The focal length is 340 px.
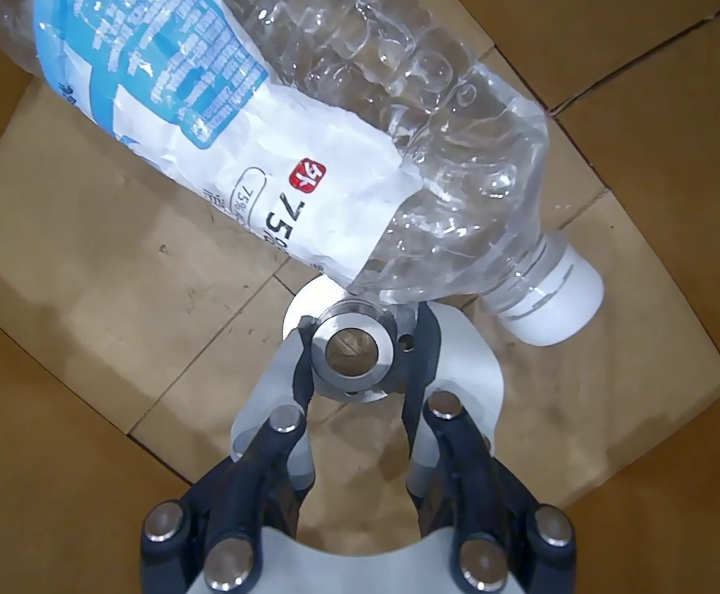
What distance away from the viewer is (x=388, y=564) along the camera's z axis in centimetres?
5.8

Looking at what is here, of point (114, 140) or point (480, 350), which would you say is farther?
point (114, 140)

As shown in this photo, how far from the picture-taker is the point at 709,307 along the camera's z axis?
0.112 metres

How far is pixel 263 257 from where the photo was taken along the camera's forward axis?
5.39 inches

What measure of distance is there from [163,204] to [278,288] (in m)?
0.054

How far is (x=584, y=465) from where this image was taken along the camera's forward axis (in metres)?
0.147

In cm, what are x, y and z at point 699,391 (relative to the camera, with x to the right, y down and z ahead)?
(14.9, 4.2, 13.5)

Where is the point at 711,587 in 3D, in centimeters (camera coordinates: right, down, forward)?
(11.7, 9.6, 9.2)

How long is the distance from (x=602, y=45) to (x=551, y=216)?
2.31 inches

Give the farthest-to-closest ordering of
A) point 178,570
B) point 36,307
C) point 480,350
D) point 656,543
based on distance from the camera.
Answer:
point 36,307 > point 656,543 > point 480,350 > point 178,570

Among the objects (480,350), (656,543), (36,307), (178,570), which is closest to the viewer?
(178,570)

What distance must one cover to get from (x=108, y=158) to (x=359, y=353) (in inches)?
4.72

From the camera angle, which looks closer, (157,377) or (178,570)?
(178,570)

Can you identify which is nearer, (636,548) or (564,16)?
(564,16)

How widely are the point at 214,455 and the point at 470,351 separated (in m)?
0.137

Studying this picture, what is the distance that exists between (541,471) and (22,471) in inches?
8.36

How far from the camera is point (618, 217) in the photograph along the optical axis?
0.391 ft

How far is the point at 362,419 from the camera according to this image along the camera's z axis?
6.02 inches

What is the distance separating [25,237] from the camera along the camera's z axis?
0.463 feet

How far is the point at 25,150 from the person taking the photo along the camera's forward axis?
0.435 ft

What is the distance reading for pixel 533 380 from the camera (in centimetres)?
13.9

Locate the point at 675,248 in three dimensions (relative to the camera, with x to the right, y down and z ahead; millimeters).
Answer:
(104, -16, 105)
